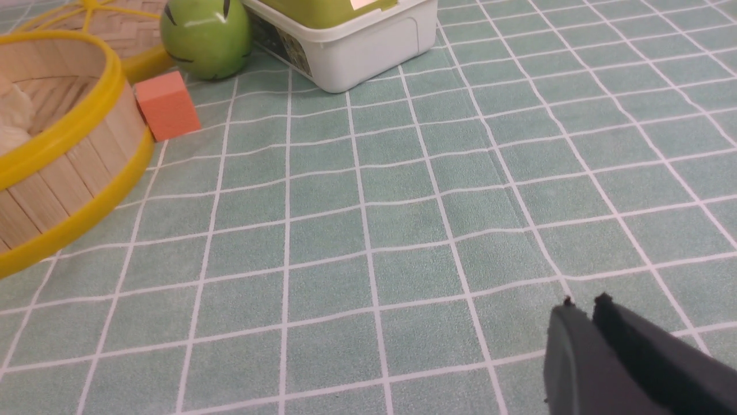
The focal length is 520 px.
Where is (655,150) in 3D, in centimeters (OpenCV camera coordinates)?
(17.5, -4.2, 33.2)

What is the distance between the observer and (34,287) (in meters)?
0.308

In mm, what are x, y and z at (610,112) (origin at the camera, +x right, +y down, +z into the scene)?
(161, -73, 367)

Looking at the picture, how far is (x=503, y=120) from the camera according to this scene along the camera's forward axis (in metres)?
0.375

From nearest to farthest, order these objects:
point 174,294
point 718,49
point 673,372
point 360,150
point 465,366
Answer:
point 673,372, point 465,366, point 174,294, point 360,150, point 718,49

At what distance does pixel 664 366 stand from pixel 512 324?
17.0cm

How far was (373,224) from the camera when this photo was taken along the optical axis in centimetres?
31.4

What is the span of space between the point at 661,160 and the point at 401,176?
0.161 meters

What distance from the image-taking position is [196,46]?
42.9 centimetres

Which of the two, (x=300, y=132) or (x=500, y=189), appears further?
(x=300, y=132)

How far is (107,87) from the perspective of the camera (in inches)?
13.56

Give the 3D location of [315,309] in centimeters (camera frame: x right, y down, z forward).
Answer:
(-3.3, 4.8, 27.3)

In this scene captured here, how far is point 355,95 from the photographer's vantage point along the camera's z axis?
1.384 ft

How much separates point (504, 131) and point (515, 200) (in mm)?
72

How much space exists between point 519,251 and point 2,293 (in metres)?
0.300

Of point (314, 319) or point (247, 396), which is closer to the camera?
point (247, 396)

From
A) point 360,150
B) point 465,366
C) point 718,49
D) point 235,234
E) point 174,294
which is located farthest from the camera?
point 718,49

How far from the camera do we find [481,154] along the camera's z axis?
0.350 meters

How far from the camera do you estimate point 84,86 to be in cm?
42.7

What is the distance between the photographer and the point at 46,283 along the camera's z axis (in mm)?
308

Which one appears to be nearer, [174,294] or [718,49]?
[174,294]

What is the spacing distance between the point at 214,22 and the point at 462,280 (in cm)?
29.9

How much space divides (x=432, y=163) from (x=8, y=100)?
0.343 meters
